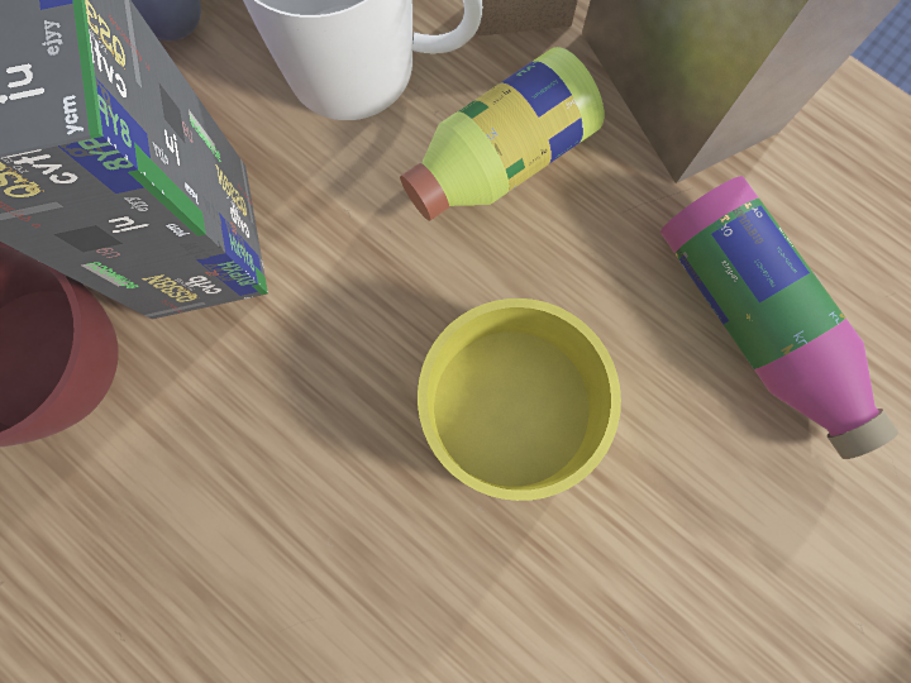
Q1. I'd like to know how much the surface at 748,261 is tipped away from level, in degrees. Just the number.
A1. 21

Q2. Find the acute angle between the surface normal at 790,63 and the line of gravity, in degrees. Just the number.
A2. 90

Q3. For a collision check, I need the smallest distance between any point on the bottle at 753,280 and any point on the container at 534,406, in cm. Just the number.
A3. 7

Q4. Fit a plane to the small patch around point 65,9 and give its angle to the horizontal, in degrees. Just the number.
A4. 0

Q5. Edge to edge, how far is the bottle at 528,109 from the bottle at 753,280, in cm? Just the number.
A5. 7

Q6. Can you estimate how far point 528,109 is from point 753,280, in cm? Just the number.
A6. 15

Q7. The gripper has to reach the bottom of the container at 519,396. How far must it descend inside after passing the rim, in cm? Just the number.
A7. 5

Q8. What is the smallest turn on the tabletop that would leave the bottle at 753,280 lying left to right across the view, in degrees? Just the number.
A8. 60

